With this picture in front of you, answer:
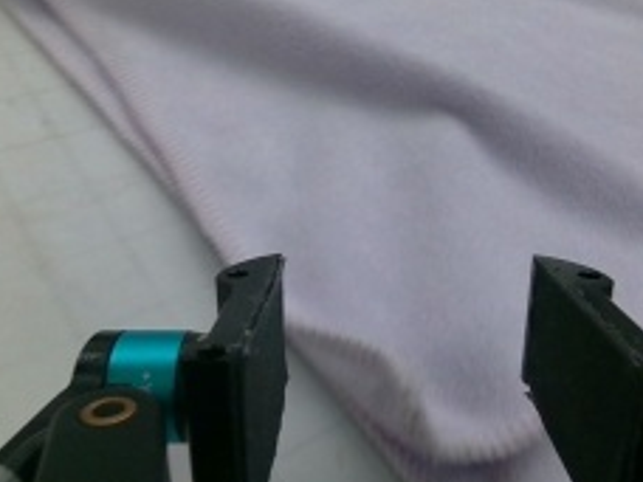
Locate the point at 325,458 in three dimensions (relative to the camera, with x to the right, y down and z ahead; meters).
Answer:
(0.001, 0.046, 0.128)

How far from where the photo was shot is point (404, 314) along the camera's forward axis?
0.149 metres

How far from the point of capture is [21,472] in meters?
0.064

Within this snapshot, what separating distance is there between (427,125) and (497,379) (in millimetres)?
102

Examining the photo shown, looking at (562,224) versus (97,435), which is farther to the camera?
(562,224)

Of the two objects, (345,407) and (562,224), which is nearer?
(345,407)

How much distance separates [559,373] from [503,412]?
0.120 feet

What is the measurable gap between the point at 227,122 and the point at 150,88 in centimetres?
2.9

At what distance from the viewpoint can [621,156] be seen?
21.1cm

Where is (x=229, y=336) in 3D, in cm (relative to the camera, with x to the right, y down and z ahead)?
(-1.1, 1.2, 7.5)

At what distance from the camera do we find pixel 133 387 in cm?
7.4

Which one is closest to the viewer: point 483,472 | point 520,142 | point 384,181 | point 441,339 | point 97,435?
point 97,435

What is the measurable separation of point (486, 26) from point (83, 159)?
0.176 meters

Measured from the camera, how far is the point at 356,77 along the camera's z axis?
8.56 inches

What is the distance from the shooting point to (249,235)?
0.165 meters

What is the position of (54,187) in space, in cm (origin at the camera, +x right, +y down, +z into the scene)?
(-7.3, -1.5, 17.2)

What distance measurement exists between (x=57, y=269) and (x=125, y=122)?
0.202 ft

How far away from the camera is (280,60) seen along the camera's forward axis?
0.724ft

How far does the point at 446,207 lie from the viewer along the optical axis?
181 mm

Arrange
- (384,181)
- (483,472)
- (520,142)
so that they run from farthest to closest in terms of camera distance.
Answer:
(520,142), (384,181), (483,472)

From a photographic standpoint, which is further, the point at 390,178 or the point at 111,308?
the point at 390,178

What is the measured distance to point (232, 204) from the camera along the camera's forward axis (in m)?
0.173

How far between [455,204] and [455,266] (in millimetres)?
25
